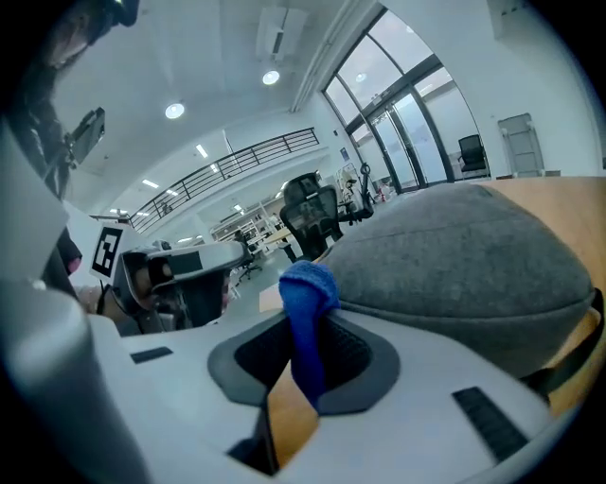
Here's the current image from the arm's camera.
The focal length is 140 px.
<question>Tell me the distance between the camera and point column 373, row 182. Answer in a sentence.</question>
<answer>It's roughly 15.0 feet from the lens.</answer>
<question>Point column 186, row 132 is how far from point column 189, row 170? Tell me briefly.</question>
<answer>Just about 4.9 feet.</answer>
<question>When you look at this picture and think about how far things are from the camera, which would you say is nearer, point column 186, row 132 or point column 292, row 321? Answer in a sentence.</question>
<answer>The closer one is point column 292, row 321.</answer>
